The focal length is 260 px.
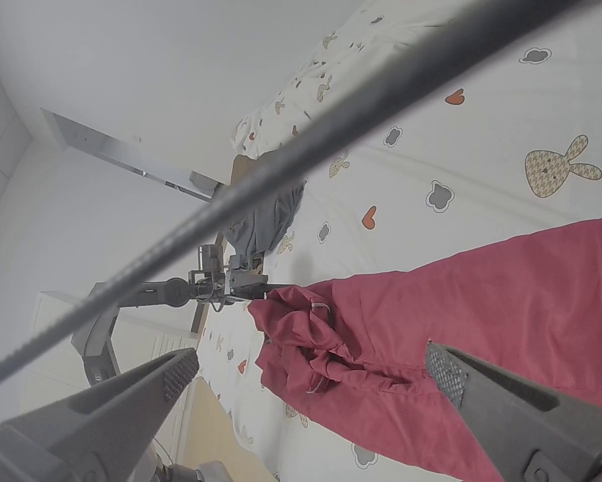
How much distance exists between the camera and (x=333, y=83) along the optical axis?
0.61 m

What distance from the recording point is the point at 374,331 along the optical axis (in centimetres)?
32.4

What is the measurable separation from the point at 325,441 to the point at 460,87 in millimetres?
602

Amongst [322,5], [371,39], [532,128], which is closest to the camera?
[532,128]

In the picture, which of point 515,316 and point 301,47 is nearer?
point 515,316

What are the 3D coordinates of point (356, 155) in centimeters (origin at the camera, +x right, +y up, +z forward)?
(12.3, 18.8, 54.6)

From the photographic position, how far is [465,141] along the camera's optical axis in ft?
1.00

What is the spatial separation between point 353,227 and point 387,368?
0.856ft

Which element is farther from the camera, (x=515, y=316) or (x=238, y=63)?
(x=238, y=63)

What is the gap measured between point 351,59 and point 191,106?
1.33m

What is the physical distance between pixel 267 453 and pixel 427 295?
49.3 centimetres

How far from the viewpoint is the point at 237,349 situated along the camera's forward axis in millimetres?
770

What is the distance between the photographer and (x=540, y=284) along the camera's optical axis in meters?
0.15

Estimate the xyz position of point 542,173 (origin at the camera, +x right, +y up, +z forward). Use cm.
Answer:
(25.9, 6.9, 20.3)

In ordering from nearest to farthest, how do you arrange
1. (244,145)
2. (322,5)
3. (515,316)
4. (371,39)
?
(515,316) < (371,39) < (322,5) < (244,145)

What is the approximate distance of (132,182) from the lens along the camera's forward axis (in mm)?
3105

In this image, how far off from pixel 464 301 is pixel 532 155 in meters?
0.19

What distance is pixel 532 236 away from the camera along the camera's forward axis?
172mm

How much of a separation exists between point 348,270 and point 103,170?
382.6 centimetres

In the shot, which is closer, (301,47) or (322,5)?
(322,5)

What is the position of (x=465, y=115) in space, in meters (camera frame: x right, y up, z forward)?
(0.243, 0.183, 0.311)

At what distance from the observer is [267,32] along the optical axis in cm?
90.5

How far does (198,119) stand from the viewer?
5.208ft
